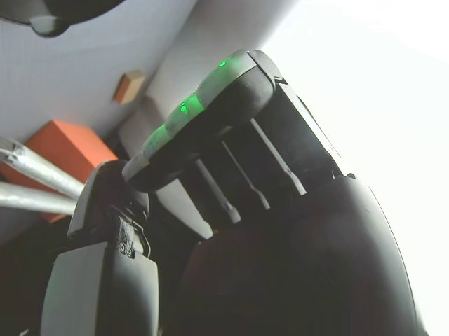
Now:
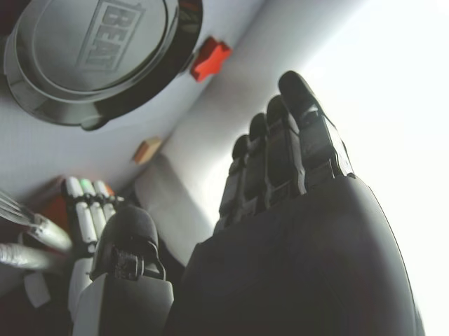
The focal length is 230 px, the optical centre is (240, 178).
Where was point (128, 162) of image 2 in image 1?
[108, 102]
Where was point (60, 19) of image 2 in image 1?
out of view
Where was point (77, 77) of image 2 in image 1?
out of view
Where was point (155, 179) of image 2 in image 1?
[142, 126]
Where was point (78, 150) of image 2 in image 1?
[41, 75]
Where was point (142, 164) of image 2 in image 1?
[125, 107]
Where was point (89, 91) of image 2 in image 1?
out of view
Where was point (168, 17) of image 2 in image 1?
out of view
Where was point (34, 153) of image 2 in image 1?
out of view
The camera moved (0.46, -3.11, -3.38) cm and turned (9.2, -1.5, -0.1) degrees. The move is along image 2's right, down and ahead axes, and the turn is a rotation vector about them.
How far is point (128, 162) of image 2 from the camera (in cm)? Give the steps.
Match in image 1: (108, 102)
Lens distortion: small
With the camera's turn undone = (108, 102) rotated by (-9.2, 1.5, 0.1) degrees = (121, 142)
Disparity in y = 142 − 162 = -20 px
Pixels from centre = 142 − 178 = -36 px
Depth = (focal length × move down − pixels from centre × move ahead) ÷ disparity = (230 × (-3.11) − (-36) × (-3.38)) ÷ (-20) = (-715.3 − 121.68) ÷ (-20) = -836.98 ÷ (-20) = 41.8 cm
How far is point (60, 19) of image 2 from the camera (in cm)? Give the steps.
Match in image 1: out of view, so can't triangulate
Depth ≈ 13.6 cm
